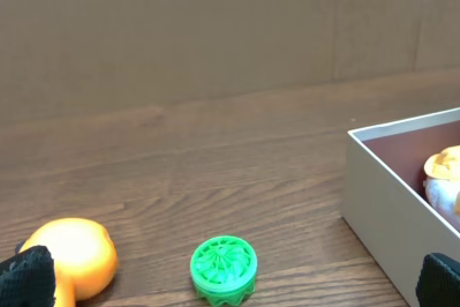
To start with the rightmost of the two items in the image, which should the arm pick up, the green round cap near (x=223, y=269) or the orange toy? the green round cap
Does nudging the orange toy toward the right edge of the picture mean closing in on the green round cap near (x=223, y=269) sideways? yes
